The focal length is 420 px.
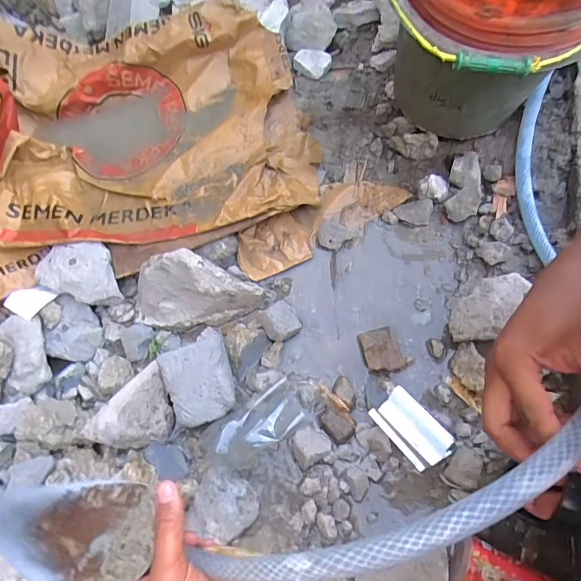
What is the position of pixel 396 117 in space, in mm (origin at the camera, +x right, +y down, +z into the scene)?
(174, -284, 682)

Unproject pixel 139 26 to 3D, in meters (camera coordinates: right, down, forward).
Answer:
(-0.266, -0.466, 0.734)

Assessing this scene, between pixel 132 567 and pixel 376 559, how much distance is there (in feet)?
0.670

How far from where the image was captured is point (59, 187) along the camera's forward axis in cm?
67.0

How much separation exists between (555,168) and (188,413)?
61.4cm

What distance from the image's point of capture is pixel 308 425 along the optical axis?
0.533 metres

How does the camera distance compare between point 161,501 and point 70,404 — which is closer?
point 161,501

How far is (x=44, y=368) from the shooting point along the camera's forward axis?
568 millimetres

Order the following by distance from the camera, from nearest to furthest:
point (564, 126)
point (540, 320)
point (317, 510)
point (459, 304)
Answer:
point (540, 320) → point (317, 510) → point (459, 304) → point (564, 126)

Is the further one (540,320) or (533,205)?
(533,205)

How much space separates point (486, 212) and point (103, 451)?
0.633 meters

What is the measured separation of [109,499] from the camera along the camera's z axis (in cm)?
35.3

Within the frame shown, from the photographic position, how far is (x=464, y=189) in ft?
2.009

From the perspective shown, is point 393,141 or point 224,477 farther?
point 393,141

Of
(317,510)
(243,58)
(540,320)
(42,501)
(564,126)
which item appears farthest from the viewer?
(243,58)

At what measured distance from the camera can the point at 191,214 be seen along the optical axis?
0.631m

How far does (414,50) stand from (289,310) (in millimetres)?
380

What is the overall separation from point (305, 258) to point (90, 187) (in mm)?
370

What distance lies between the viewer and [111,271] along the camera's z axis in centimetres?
60.3

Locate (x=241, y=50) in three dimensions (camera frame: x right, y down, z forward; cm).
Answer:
(-8.3, -40.6, 70.2)

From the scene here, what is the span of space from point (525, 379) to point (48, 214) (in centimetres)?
66.9

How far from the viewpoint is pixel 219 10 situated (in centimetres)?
69.7

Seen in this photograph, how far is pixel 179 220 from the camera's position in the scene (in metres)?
0.631
